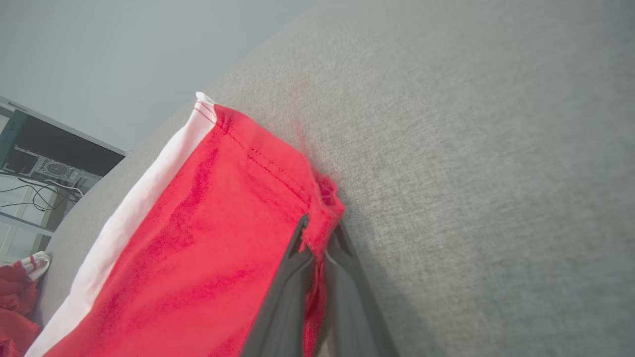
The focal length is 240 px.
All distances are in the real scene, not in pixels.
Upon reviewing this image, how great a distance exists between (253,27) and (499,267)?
547 mm

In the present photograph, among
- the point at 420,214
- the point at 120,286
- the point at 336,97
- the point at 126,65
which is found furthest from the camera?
the point at 126,65

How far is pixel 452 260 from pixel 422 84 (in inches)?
2.93

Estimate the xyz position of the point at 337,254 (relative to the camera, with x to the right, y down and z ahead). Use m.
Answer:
(0.006, 0.017, 0.077)

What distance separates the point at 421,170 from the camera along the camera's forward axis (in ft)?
0.295

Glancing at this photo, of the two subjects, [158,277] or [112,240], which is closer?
[158,277]

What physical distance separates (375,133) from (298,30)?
5.52 inches

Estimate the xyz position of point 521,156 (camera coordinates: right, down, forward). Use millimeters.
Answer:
(64, -13, 75)

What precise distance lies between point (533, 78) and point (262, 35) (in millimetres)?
512

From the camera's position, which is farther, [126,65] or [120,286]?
[126,65]

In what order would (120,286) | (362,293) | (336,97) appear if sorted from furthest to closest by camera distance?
1. (120,286)
2. (336,97)
3. (362,293)

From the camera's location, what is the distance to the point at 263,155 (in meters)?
0.131

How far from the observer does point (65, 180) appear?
1.030 m

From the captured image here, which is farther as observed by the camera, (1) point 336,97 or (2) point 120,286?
(2) point 120,286

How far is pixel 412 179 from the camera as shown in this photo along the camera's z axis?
0.091 m

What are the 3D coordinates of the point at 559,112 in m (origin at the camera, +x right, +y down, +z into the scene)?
(0.076, -0.027, 0.073)

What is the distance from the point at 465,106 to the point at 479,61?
0.87 inches

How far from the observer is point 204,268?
125mm

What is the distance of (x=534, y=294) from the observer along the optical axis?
0.204 feet

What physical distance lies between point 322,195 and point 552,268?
0.247ft

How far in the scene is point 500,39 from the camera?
93 mm

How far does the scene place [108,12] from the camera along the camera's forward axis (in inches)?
15.87

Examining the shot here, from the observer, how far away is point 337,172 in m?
0.111
